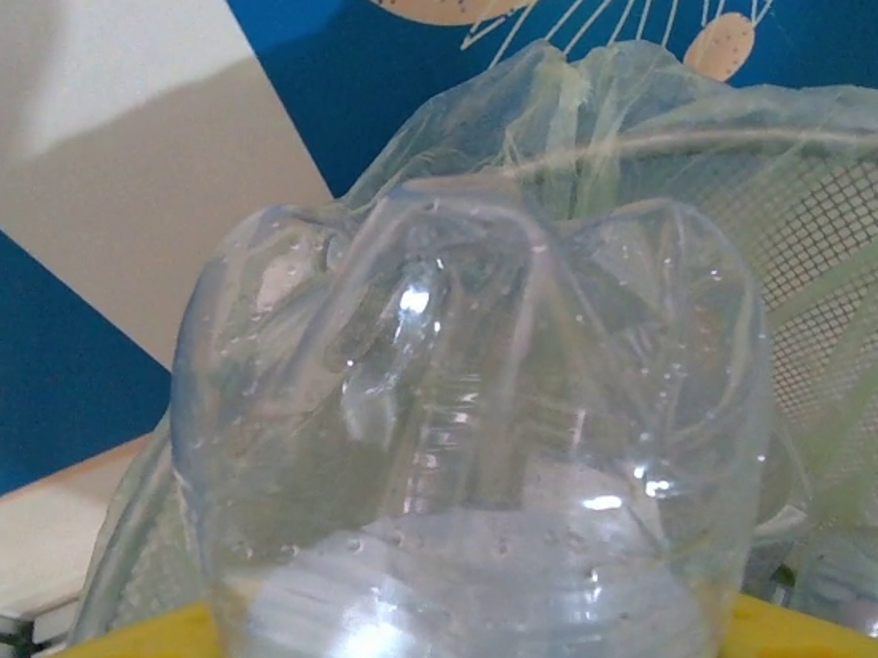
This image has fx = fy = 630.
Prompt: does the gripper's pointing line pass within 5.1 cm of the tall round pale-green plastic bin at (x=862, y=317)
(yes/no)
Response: No

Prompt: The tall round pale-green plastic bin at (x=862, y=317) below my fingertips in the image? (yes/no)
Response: No.

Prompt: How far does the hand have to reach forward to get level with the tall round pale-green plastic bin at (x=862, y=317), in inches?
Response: Approx. 4.0 in.

